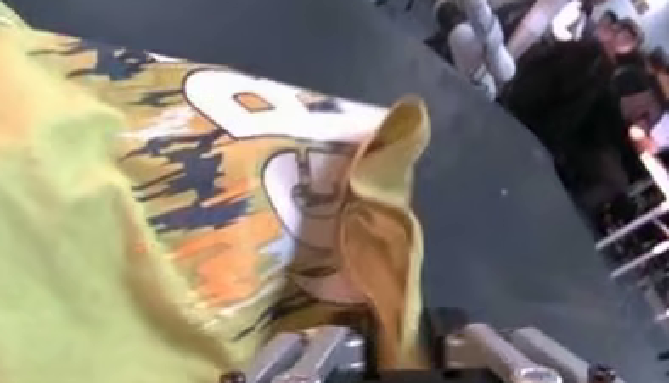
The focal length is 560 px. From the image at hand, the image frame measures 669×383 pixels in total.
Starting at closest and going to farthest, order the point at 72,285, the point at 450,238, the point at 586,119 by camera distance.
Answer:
the point at 72,285 → the point at 450,238 → the point at 586,119

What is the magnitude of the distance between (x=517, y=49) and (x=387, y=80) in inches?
62.03

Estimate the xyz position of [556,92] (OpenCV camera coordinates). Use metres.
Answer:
(1.282, -0.572, 3.118)

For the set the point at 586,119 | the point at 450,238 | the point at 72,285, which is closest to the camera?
the point at 72,285

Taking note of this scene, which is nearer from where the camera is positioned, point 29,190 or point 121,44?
point 29,190

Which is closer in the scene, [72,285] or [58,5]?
[72,285]

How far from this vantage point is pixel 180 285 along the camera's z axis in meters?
0.238

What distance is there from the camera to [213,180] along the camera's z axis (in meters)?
0.240

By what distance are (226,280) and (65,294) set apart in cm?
6.2

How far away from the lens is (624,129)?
3098 millimetres

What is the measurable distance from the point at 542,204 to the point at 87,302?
558 mm

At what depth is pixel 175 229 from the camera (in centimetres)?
23.1

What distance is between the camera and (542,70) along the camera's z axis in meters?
3.126

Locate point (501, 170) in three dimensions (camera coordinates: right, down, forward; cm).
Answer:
(18.9, -2.4, 61.5)

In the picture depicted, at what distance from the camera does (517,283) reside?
0.464 m

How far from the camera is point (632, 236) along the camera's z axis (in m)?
3.534

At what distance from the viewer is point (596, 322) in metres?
0.557

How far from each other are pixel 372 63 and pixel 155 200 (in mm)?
322

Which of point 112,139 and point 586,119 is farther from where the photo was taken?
point 586,119

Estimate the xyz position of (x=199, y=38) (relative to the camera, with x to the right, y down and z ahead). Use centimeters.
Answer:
(-7.7, -8.8, 32.7)

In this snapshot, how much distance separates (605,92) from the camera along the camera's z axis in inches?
118.90

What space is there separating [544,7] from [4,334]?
1988 mm

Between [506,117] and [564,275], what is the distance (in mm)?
281
